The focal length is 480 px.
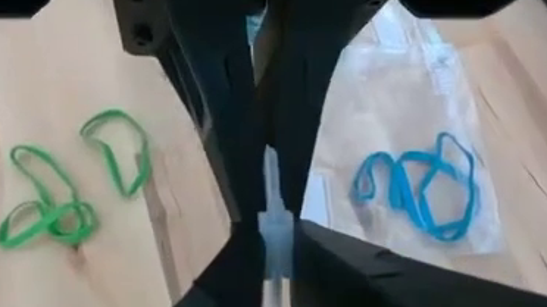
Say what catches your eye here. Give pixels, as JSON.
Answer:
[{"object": "blue rubber bands", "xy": [418, 188]}]

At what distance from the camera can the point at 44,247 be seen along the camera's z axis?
0.290 metres

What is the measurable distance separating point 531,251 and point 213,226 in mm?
205

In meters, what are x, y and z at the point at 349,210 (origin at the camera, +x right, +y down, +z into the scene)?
(0.049, 0.038, 0.323)

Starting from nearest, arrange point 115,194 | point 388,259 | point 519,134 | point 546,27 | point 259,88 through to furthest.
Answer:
point 388,259 → point 259,88 → point 115,194 → point 519,134 → point 546,27

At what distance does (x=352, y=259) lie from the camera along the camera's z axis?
0.233ft

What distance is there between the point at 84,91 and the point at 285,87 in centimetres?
27.4

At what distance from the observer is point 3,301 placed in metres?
0.273

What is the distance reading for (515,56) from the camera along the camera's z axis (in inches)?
15.57

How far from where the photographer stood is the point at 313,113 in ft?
0.372

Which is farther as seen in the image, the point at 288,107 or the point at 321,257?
the point at 288,107

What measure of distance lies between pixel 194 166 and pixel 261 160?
0.725ft

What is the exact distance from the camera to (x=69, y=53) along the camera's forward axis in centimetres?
35.7

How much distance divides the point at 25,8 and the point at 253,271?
4.56 inches

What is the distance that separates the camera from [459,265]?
1.034 feet

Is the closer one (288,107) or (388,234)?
(288,107)

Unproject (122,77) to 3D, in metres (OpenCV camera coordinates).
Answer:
(-0.115, -0.058, 0.352)

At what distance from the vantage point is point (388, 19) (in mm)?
399
